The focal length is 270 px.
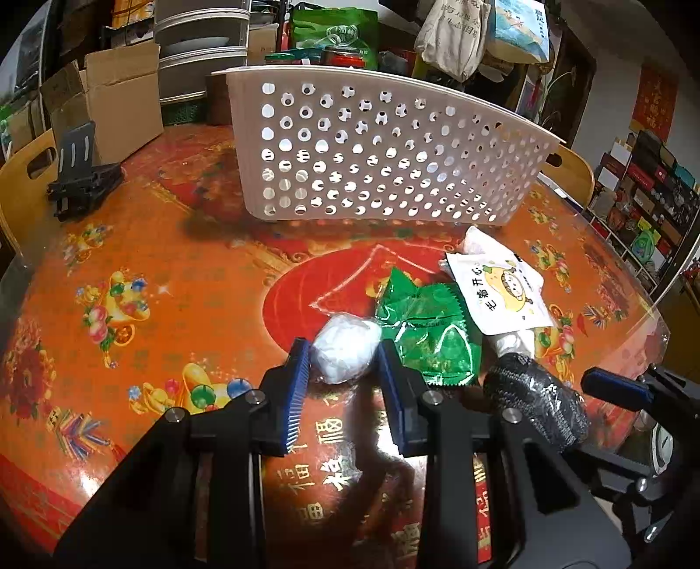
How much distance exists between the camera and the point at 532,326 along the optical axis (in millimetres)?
132

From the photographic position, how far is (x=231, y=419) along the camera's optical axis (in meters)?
0.07

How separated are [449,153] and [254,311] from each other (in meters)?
0.17

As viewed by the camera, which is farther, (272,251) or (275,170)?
(272,251)

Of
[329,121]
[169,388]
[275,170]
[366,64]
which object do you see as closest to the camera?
[169,388]

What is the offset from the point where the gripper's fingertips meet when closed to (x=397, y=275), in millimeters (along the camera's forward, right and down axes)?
(36, 35, -36)

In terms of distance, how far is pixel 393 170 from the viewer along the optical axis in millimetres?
179

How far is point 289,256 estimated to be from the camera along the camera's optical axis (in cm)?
19.5

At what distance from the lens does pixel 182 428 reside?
0.201 feet

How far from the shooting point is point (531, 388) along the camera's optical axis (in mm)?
92

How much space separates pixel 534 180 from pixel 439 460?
0.26 metres

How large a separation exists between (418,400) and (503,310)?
0.09m

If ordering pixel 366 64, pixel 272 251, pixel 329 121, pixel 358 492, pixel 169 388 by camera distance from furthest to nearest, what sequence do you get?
pixel 366 64, pixel 272 251, pixel 329 121, pixel 169 388, pixel 358 492

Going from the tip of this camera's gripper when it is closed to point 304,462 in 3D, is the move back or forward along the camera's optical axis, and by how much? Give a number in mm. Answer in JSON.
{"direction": "back", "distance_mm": 29}

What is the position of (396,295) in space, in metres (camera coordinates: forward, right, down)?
(0.157, 0.032, 0.011)

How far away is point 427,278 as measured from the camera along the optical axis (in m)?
0.20

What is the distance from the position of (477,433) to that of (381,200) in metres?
0.18

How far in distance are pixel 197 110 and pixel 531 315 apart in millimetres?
676

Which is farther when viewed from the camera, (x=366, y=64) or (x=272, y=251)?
(x=366, y=64)

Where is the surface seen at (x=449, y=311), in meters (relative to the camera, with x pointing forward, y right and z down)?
(0.148, 0.063, 0.020)

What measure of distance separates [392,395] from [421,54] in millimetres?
1083

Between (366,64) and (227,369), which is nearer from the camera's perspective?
(227,369)

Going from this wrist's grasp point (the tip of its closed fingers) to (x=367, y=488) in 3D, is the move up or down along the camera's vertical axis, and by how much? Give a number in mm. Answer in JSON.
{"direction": "down", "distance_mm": 62}

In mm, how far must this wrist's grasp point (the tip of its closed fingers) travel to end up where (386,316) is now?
34

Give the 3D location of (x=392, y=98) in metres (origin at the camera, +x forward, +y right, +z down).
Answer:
(0.135, 0.030, -0.108)

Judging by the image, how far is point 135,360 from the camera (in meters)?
0.12

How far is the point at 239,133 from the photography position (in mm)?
149
